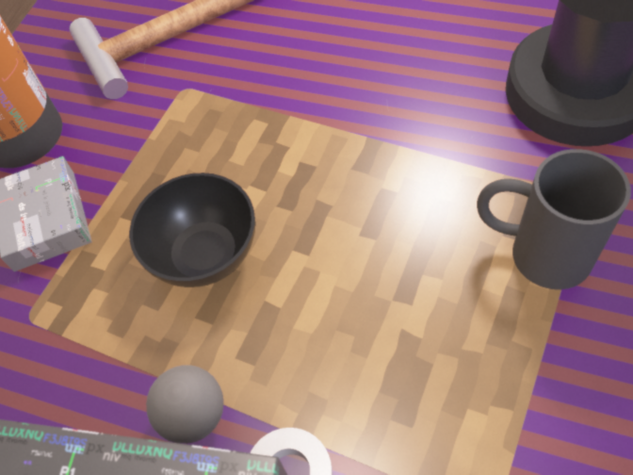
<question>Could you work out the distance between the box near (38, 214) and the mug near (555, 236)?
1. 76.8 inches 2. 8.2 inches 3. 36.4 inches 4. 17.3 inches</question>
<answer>4</answer>
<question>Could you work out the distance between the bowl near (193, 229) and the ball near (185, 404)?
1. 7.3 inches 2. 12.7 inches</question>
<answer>1</answer>
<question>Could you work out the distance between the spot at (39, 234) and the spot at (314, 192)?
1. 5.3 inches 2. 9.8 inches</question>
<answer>2</answer>
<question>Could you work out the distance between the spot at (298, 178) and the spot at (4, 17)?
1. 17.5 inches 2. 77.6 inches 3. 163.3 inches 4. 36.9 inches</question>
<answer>2</answer>
